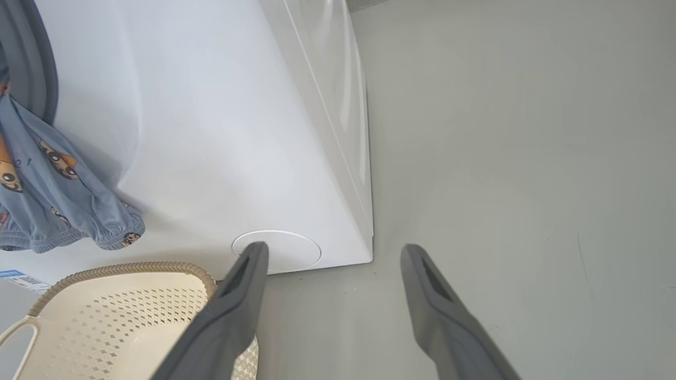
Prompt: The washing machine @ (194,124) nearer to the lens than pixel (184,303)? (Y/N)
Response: Y

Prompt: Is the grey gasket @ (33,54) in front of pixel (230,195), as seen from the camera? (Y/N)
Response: Y

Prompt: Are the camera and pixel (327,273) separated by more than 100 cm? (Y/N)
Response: N

